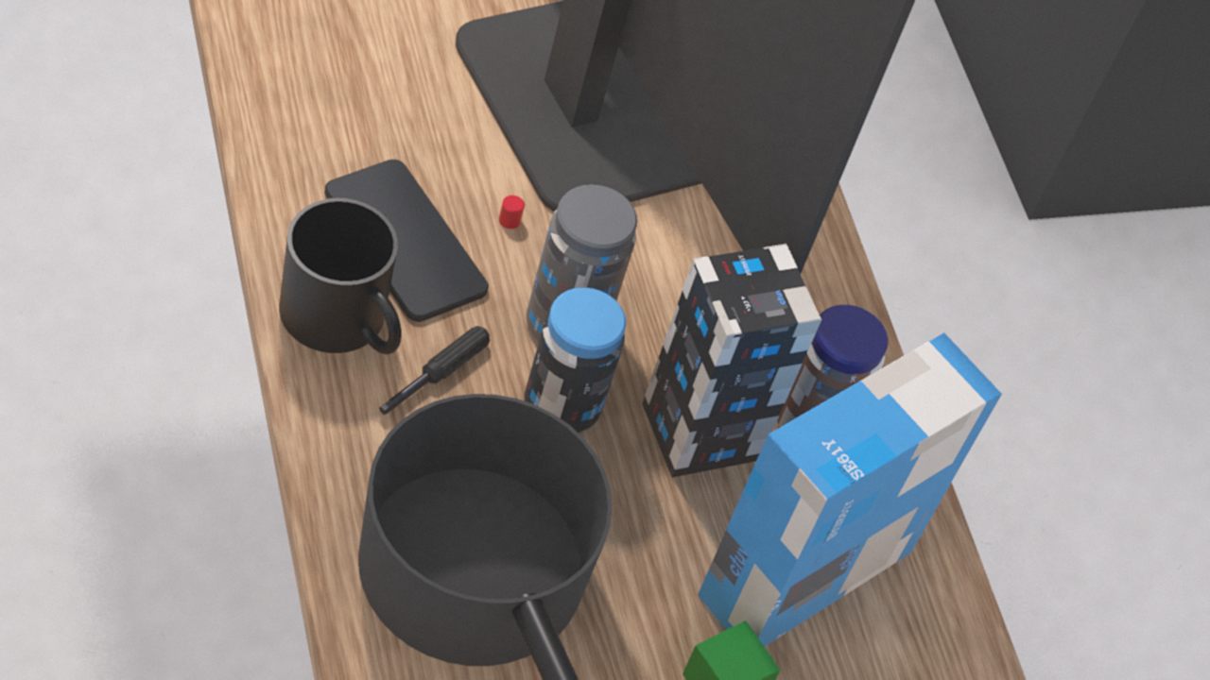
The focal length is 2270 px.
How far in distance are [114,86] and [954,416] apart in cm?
174.0

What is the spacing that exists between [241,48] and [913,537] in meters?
0.691

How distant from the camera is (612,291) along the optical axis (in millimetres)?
1709

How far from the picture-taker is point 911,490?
1584 millimetres

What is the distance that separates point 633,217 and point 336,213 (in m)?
0.227

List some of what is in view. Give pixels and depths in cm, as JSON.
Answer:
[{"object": "phone", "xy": [423, 238], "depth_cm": 179.7}, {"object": "box", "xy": [729, 359], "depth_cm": 159.8}]

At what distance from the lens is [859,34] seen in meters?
1.503

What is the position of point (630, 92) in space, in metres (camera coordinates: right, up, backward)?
(0.021, 0.211, -1.930)

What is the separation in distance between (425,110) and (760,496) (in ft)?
1.739

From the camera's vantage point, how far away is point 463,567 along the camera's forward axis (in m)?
1.633

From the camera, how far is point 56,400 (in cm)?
267.9

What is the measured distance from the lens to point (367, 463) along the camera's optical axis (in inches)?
65.91

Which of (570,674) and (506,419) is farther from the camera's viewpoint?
(506,419)

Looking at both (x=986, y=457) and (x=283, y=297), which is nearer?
(x=283, y=297)

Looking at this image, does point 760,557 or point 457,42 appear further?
point 457,42

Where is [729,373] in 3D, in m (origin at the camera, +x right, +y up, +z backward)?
(0.089, -0.024, -1.615)

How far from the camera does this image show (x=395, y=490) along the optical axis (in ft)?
5.440

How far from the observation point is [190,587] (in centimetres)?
256.7
